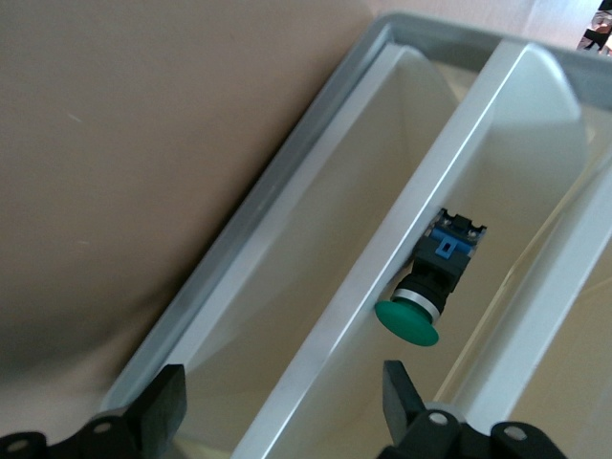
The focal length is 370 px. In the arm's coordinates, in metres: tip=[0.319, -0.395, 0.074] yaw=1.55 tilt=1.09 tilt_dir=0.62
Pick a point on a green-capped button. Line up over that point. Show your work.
Green-capped button: pixel (421, 301)
Going straight down, the gripper lands at: (285, 373)
Error right in the image ≈ 0.061 m
Error up in the image ≈ 0.016 m
Image right, in the arm's axes = (cos(yaw), sin(yaw)) = (cos(1.55), sin(1.55)) = (0.021, 1.000)
Image up, in the arm's axes = (-sin(yaw), cos(yaw)) = (-1.000, 0.021)
Move = error right × image right + error up × image up = 0.061 × (0.021, 1.000) + 0.016 × (-1.000, 0.021) = (-0.015, 0.061) m
Goal = tip + move = (0.319, -0.395) + (-0.015, 0.061) = (0.304, -0.334) m
Distance to move = √((-0.015)² + 0.061²) = 0.063 m
Already lined up (within 0.02 m)? 0.063 ≥ 0.02, so no
